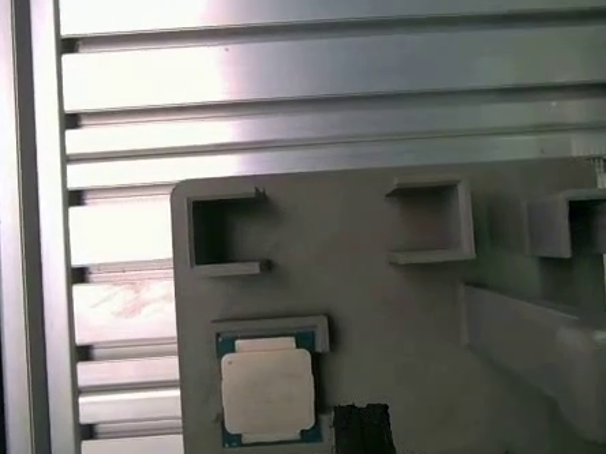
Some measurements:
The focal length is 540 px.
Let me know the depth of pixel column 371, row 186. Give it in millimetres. 272 millimetres
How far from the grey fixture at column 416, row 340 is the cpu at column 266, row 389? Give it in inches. 3.1 inches
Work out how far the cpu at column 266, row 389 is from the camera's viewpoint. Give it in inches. 10.1 inches
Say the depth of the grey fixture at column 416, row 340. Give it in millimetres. 270 millimetres
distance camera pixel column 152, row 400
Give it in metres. 0.279 metres
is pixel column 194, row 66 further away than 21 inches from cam no
